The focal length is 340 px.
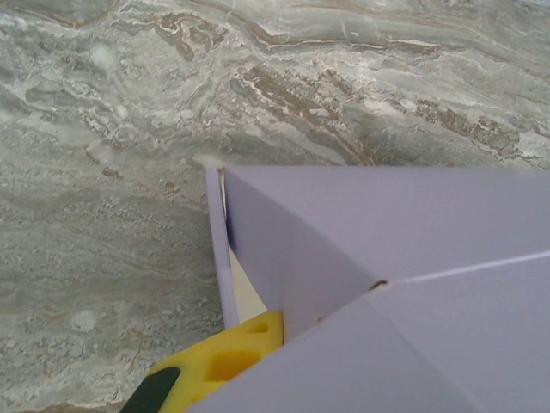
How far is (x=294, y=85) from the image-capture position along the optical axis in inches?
10.61

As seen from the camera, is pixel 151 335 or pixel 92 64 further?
pixel 92 64

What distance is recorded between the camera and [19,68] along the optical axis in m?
0.206

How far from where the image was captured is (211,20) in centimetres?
27.2

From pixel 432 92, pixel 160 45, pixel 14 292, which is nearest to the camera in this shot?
pixel 14 292

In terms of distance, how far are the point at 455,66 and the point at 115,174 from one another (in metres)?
0.346

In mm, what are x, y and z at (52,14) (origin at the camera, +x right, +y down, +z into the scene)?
(-155, -132, 229)

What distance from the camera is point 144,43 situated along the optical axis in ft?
0.795

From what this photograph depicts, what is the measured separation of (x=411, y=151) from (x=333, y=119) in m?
0.071

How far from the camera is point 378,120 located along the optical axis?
282 mm

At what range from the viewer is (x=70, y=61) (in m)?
0.218

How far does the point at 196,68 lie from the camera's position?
0.810ft

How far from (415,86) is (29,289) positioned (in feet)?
1.088

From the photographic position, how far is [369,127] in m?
0.275

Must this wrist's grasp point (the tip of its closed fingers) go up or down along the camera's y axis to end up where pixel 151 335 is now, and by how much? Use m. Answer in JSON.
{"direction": "down", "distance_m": 0.030}

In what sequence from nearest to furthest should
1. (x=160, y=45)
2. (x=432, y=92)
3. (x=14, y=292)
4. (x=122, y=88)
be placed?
(x=14, y=292) → (x=122, y=88) → (x=160, y=45) → (x=432, y=92)

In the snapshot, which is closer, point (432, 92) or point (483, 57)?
point (432, 92)

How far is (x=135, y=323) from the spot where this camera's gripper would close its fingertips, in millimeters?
109

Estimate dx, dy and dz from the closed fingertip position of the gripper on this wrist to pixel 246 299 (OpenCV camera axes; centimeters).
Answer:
(-1.9, 1.6, 9.2)

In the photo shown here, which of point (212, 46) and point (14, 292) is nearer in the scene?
point (14, 292)

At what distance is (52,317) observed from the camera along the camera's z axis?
160 mm

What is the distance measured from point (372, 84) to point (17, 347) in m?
0.303

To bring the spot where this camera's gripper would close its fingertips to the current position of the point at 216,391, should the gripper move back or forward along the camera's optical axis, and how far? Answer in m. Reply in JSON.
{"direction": "back", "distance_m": 0.035}

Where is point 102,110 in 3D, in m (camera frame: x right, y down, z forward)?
(-0.111, -0.061, 0.211)

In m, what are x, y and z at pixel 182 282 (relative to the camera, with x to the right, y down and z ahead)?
(-0.053, 0.041, 0.184)

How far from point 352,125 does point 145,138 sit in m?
0.157

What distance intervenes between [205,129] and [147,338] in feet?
0.439
